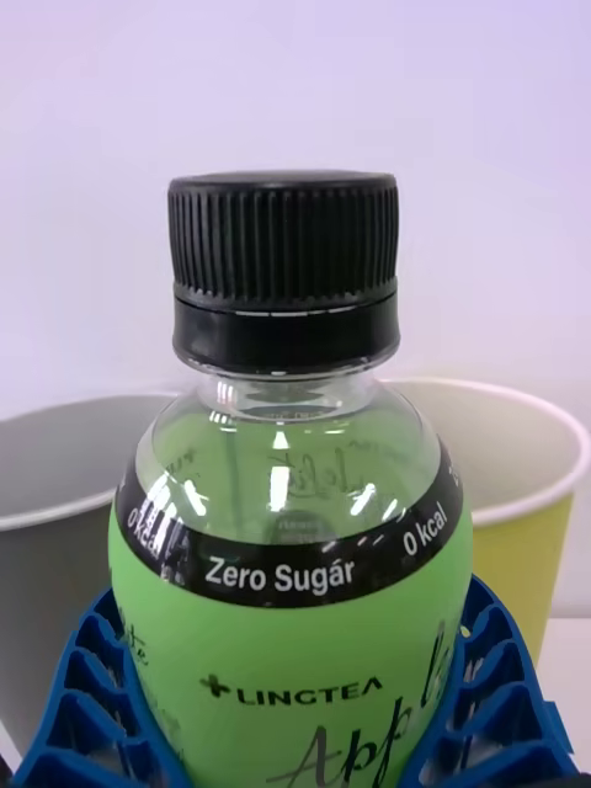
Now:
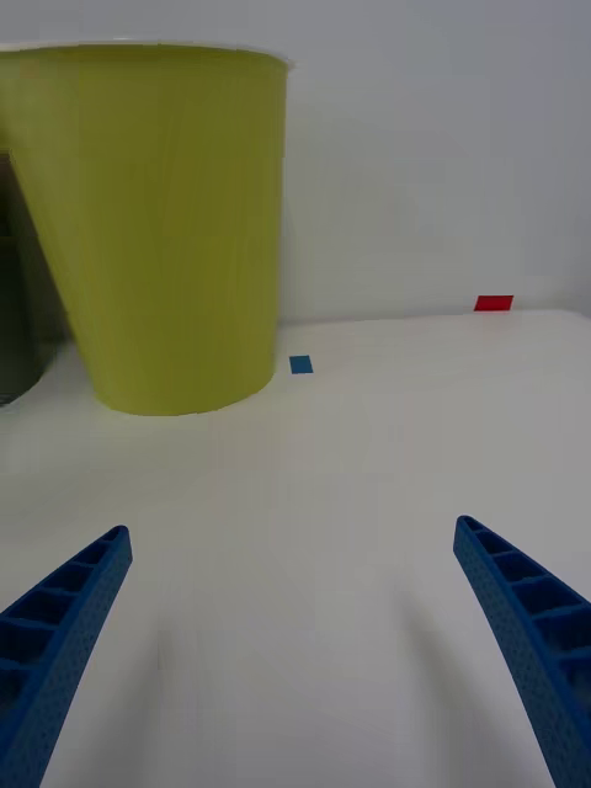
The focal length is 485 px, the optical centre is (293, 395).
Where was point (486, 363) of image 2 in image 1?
out of view
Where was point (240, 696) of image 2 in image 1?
out of view
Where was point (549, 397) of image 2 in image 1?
out of view
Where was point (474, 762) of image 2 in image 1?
out of view
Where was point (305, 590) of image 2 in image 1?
out of view
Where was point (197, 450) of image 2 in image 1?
out of view
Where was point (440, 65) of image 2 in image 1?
out of view
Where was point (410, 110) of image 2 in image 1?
out of view
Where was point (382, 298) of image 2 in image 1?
out of view
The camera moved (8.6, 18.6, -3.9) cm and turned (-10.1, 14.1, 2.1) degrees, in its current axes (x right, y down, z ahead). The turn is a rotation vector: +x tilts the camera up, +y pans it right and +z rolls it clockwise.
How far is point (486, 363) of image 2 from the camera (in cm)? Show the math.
Match in image 1: out of view, so can't triangulate
Depth by eye ≈ 43.4 cm
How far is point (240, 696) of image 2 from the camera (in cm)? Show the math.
Match in image 1: out of view, so can't triangulate
Depth by eye ≈ 18.0 cm
